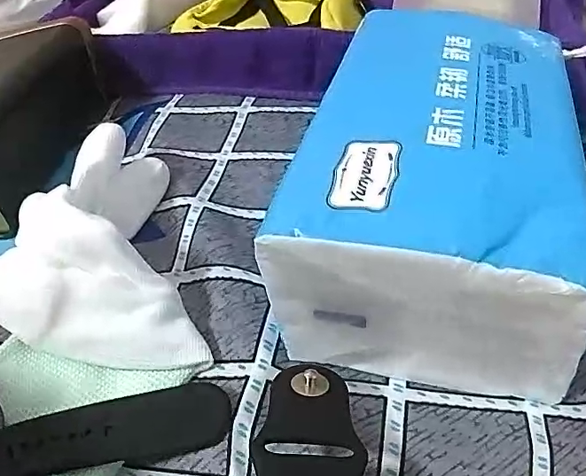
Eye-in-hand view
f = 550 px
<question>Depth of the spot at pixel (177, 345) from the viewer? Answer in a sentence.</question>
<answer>Looking through the camera, the spot at pixel (177, 345) is about 16.8 cm away.</answer>
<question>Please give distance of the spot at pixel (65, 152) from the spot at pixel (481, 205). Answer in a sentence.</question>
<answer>A straight line from the spot at pixel (65, 152) to the spot at pixel (481, 205) would be 22.8 cm long.</answer>
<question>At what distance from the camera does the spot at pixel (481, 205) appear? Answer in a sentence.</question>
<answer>Along the camera's viewing axis, the spot at pixel (481, 205) is 13.1 cm out.</answer>
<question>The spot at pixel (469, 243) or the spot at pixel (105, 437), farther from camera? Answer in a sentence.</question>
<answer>From the camera's viewpoint, the farther of the spot at pixel (469, 243) and the spot at pixel (105, 437) is the spot at pixel (105, 437).</answer>
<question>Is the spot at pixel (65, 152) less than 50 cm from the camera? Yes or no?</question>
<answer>Yes.</answer>
